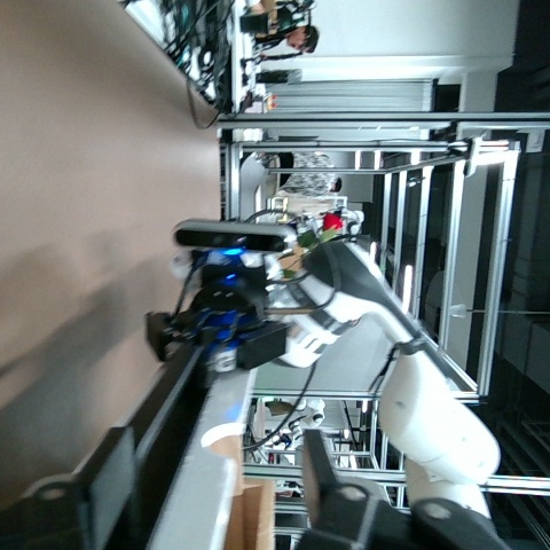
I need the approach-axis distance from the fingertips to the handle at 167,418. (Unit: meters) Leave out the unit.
0.053
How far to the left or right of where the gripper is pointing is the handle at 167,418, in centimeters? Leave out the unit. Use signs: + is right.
-2.8
